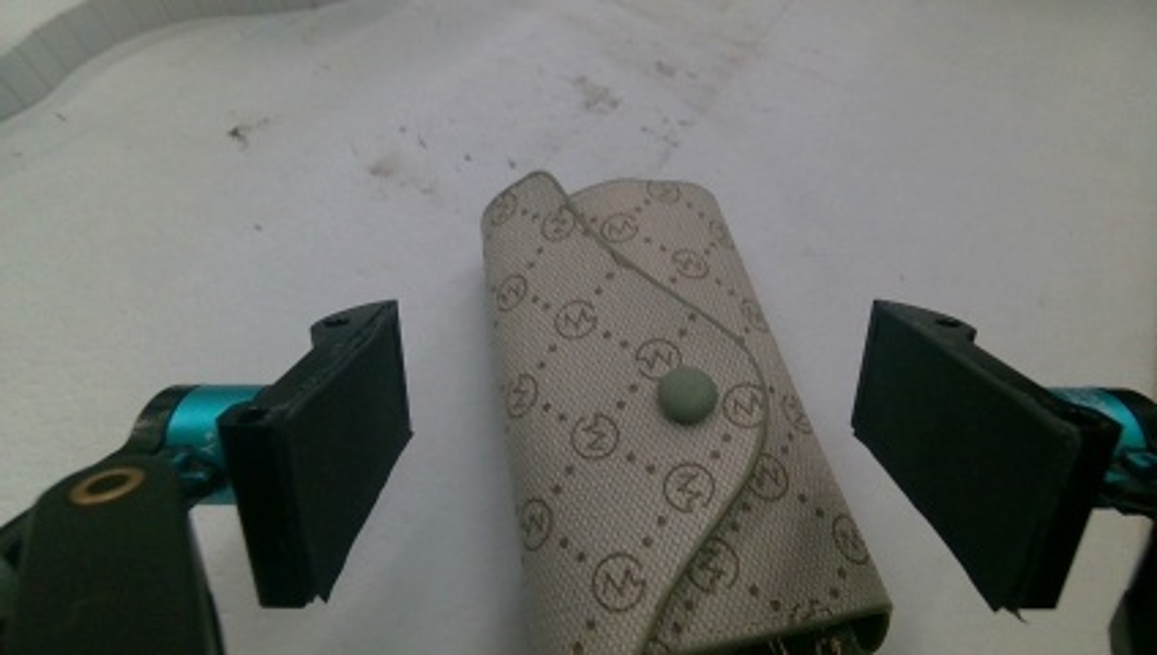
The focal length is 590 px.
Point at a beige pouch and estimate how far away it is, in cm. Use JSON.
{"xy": [697, 552], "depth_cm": 9.2}
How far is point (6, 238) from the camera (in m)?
0.162
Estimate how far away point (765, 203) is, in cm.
18.0
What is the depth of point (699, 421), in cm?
10.4
